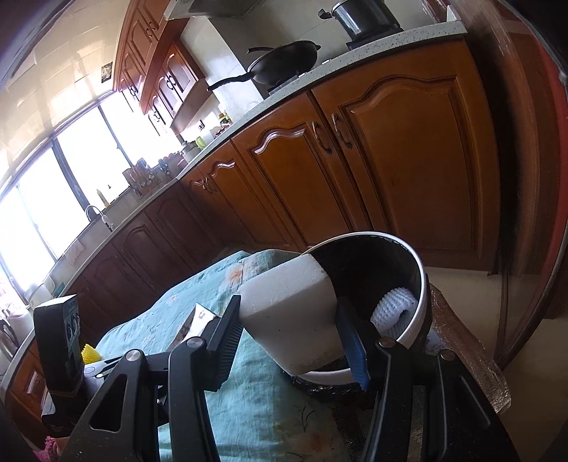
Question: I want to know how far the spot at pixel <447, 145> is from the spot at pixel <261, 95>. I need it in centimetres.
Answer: Looks like 85.7cm.

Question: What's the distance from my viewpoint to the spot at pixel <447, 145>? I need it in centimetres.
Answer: Its depth is about 36.2cm.

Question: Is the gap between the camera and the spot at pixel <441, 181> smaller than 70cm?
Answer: Yes

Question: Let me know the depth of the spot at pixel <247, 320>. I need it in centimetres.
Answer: The depth is 10.1cm.

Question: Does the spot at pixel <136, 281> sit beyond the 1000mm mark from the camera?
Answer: Yes

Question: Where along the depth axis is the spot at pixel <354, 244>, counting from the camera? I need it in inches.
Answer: I'd say 11.2in.

